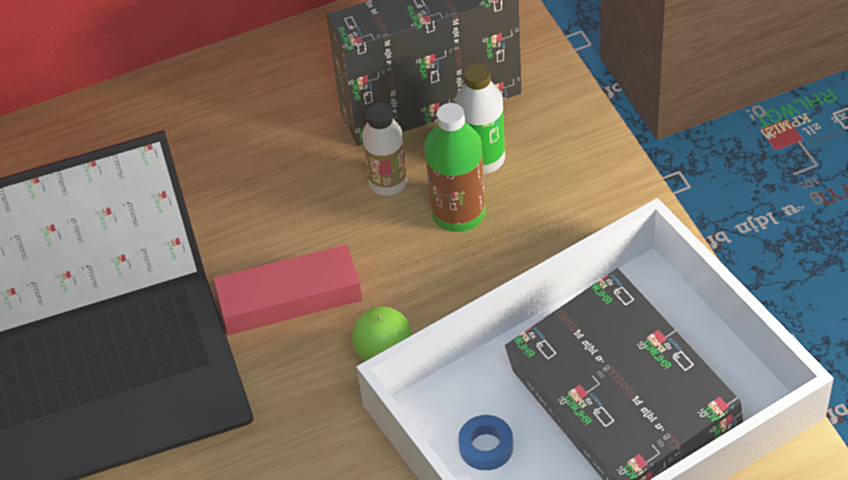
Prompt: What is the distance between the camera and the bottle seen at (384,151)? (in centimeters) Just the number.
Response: 210

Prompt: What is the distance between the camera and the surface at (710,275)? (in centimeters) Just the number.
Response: 198

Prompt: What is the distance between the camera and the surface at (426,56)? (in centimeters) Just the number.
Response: 214

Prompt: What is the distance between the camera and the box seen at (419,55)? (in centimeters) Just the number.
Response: 213

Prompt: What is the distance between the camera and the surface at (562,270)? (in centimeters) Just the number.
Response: 200

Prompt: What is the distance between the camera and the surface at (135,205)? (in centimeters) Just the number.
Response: 202

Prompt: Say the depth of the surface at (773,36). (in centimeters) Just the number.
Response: 322

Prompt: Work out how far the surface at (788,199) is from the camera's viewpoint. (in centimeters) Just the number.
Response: 320

